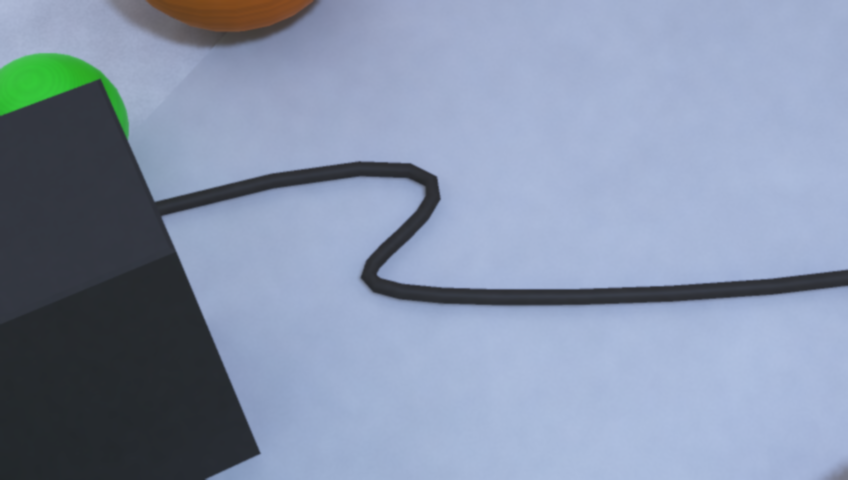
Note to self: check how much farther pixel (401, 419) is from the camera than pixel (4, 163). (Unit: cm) 8 cm
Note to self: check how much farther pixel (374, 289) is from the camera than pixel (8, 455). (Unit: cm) 8 cm
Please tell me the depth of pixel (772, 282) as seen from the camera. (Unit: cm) 29 cm
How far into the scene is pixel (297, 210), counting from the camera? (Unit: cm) 31 cm
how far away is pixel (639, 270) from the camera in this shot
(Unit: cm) 29 cm
